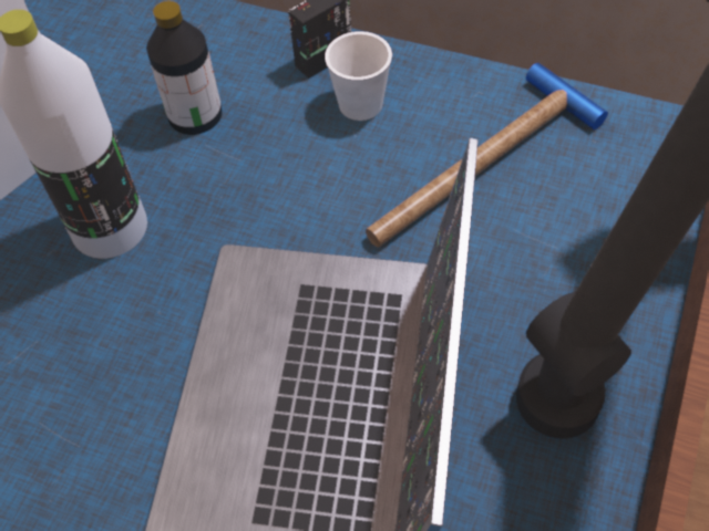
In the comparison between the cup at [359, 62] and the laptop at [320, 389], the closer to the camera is the laptop.
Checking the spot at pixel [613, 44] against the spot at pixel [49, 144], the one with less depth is the spot at pixel [49, 144].
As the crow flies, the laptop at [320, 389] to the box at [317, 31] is 18.1 inches.
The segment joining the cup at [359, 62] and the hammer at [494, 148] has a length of 8.0 inches.
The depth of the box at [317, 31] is 44.1 inches.
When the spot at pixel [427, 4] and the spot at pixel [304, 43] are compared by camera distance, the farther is the spot at pixel [427, 4].
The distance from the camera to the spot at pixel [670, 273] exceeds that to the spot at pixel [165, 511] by 5.3 inches.
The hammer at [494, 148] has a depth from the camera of 42.0 inches.
